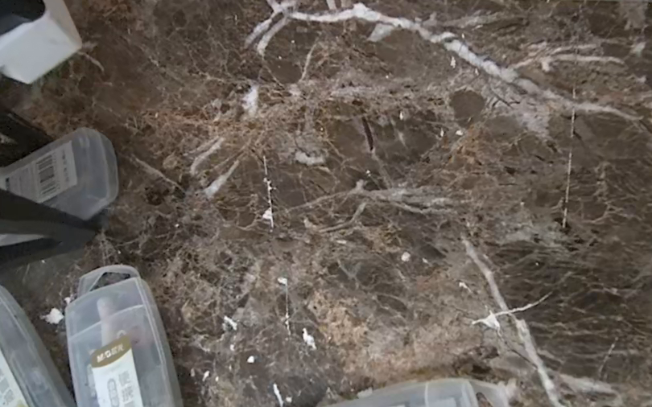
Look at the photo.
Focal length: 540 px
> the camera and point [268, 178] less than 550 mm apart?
yes
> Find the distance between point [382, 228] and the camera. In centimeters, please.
24.8 cm
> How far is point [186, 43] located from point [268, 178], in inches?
3.7 in
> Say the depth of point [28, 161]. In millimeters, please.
331 mm
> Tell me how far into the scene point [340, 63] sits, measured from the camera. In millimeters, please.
274 mm
